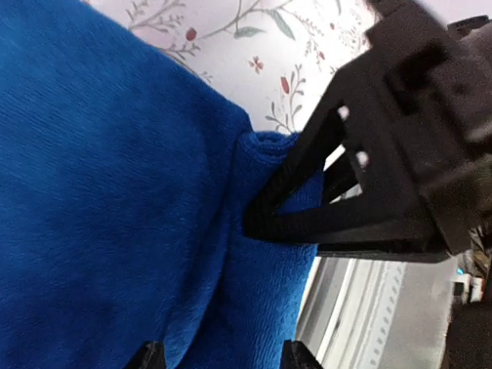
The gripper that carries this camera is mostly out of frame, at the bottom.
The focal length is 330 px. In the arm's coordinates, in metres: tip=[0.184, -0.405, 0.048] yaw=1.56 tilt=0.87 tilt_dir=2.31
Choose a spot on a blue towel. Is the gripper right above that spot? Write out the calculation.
Blue towel: at (87, 178)
Going straight down, the gripper lands at: (167, 330)
Offset right in the image ~ -0.031 m
Offset up in the image ~ 0.057 m
Image right, in the arm's axes = (cos(yaw), sin(yaw)) = (cos(1.56), sin(1.56)) = (0.011, 1.000)
Image up, in the arm's axes = (-sin(yaw), cos(yaw)) = (-1.000, 0.011)
Move = offset right * image right + offset up * image up = -0.031 * (0.011, 1.000) + 0.057 * (-1.000, 0.011) = (-0.057, -0.030) m
Goal = tip + move = (0.184, -0.405) + (-0.057, -0.030) = (0.127, -0.435) m
Length of the move = sqrt((-0.057)**2 + (-0.030)**2) = 0.064 m
Lined up (within 0.02 m)? 0.064 >= 0.02, so no
